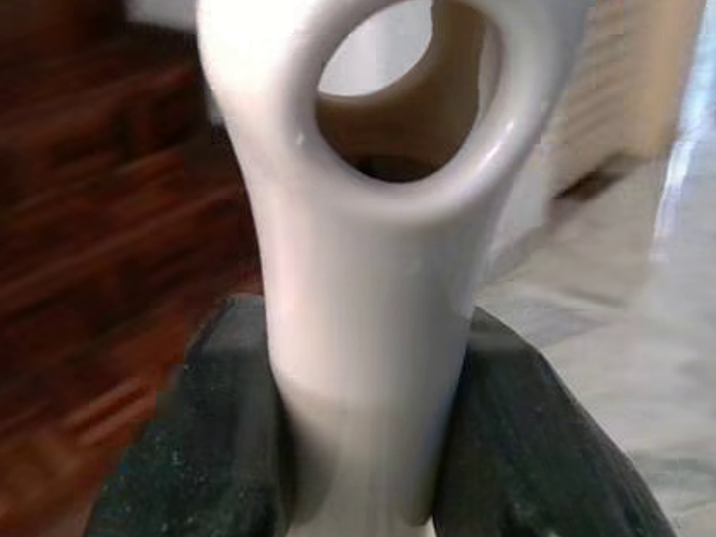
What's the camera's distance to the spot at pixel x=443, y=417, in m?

0.075

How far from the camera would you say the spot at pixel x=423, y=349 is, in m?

0.066

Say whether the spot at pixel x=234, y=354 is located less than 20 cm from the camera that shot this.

Yes.

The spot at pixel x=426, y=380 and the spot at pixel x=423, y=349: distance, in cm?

0.4

